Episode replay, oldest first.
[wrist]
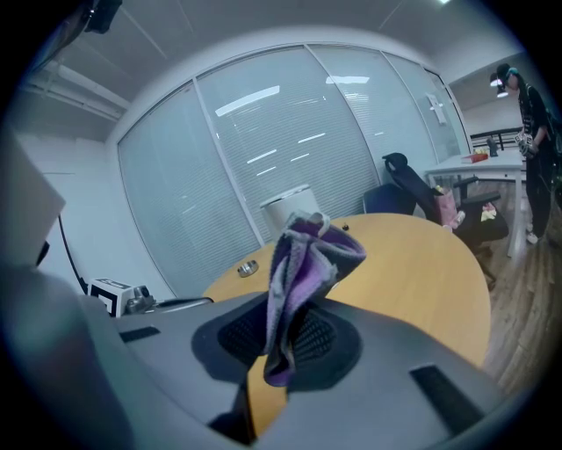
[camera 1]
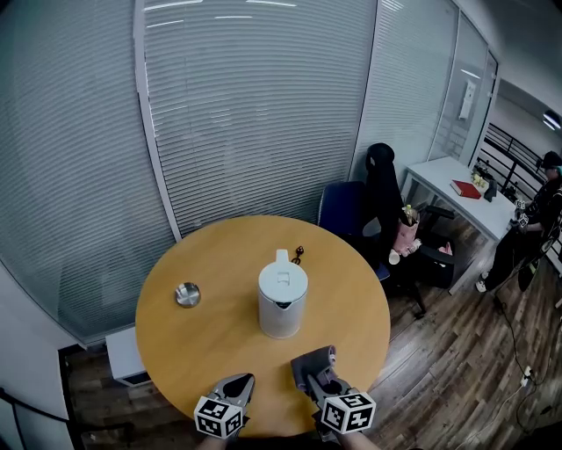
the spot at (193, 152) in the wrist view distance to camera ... 83.9 cm
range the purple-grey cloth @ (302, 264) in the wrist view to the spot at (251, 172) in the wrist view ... 93.7 cm
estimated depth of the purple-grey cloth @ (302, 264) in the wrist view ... 8.5 cm
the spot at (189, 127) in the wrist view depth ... 79.6 cm
